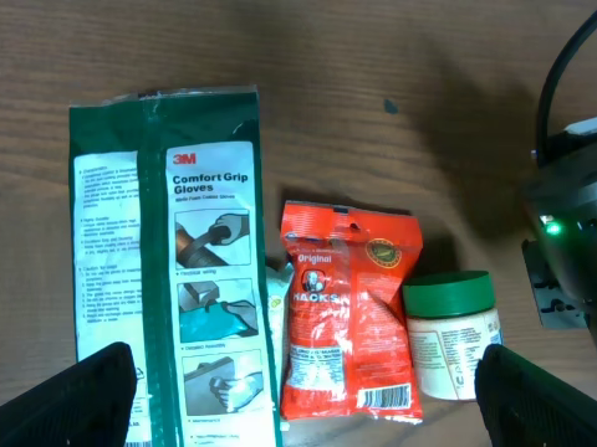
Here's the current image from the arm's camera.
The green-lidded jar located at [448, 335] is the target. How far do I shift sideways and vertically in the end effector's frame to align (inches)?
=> Move 4.0 inches right and 4.7 inches down.
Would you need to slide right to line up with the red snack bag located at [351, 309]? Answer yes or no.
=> yes
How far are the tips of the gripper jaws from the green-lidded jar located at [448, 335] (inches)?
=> roughly 8.4 inches
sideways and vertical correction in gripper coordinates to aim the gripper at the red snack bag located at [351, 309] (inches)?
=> The gripper should go 1.4 inches right and 4.4 inches down.
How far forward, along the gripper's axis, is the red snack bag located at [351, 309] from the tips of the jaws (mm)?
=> That'd be 165 millimetres.
